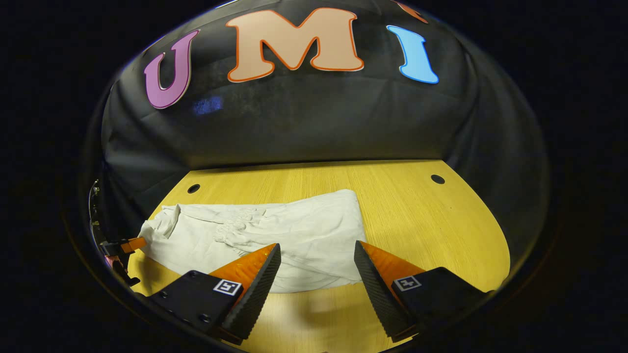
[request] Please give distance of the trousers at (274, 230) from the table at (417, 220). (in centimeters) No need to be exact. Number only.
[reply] 31
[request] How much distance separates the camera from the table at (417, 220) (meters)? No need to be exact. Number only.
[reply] 0.30
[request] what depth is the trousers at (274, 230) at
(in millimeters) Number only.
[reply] 269
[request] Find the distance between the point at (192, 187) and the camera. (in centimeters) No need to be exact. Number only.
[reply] 46
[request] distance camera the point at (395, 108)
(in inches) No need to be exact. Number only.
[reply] 15
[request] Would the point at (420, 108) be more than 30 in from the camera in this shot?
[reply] no
